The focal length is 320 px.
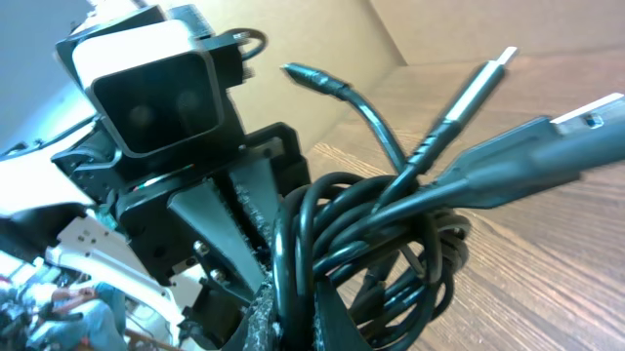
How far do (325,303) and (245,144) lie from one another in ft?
0.377

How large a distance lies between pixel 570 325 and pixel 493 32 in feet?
2.000

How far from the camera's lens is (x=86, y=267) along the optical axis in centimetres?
40.3

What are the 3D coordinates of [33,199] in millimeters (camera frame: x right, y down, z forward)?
(-281, 26, 320)

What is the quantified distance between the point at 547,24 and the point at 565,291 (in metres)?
0.504

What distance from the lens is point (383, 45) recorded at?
1.067 m

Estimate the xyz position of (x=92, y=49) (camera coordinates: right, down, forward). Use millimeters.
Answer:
(-76, -43, 109)

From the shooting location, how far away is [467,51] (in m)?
0.781

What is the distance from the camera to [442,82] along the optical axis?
80.5 centimetres

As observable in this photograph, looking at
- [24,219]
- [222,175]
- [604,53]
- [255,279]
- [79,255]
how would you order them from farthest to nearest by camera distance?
[604,53]
[79,255]
[24,219]
[222,175]
[255,279]

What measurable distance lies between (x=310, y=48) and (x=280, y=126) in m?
0.905

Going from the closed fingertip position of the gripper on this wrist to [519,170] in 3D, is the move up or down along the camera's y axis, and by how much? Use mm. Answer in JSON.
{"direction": "up", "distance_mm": 36}

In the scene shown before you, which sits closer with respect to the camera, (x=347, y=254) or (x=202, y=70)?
(x=347, y=254)

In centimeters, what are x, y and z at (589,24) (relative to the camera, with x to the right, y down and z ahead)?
(46.6, -24.9, 52.6)

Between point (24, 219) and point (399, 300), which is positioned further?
point (24, 219)

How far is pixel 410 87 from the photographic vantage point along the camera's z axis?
90.4 cm

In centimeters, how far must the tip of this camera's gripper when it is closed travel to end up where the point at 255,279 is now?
3.0

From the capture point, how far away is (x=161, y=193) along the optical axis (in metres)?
0.141

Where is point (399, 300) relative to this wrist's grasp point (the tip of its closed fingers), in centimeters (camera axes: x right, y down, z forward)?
(3.5, 1.4, 2.7)

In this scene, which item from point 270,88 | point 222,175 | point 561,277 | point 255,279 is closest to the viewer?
point 255,279

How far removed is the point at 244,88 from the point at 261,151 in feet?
2.859

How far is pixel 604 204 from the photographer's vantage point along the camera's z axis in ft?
1.183

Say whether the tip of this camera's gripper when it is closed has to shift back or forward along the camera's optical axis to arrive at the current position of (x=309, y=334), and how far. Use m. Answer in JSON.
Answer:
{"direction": "back", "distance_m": 0.021}

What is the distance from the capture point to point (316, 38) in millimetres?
1003

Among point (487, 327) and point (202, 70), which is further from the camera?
point (487, 327)

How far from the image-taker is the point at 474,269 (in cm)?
40.4

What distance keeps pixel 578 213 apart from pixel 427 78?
23.34 inches
